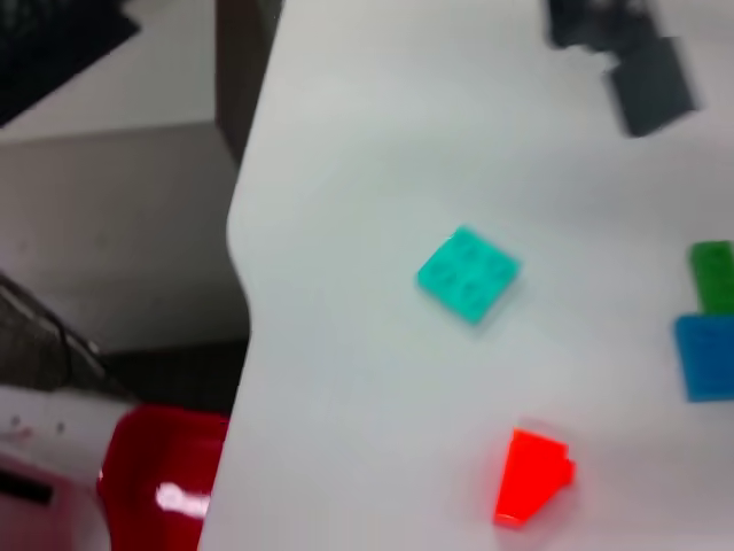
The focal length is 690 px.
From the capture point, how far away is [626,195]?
11.94 inches

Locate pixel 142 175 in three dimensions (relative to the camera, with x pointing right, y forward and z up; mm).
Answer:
(-217, 655, 98)

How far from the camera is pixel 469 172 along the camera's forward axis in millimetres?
316

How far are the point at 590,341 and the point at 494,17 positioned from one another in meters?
0.178

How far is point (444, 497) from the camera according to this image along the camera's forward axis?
0.838 ft

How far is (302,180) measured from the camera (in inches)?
12.69

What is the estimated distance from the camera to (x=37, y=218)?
0.700m

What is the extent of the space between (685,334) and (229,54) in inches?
22.01

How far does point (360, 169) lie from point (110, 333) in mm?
740

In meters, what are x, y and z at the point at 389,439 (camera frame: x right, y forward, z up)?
(0.006, 0.266, -0.061)

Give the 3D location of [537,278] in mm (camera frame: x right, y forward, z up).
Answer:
(68, 290, 1)

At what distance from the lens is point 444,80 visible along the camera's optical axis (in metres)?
0.341

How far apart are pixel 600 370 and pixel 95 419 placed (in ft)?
2.035

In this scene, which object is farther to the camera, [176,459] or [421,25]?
[176,459]

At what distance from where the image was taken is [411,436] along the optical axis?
266mm

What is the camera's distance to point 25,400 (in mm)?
773

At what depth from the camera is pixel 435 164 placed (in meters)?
0.320

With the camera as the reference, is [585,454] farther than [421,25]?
No

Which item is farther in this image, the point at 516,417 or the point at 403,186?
the point at 403,186

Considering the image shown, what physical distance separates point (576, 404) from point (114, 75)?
54.1 centimetres

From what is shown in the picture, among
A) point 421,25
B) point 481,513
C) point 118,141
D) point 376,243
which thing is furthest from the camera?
point 118,141

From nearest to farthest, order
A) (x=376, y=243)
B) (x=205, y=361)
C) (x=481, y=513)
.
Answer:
(x=481, y=513)
(x=376, y=243)
(x=205, y=361)

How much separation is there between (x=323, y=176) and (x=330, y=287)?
0.189ft
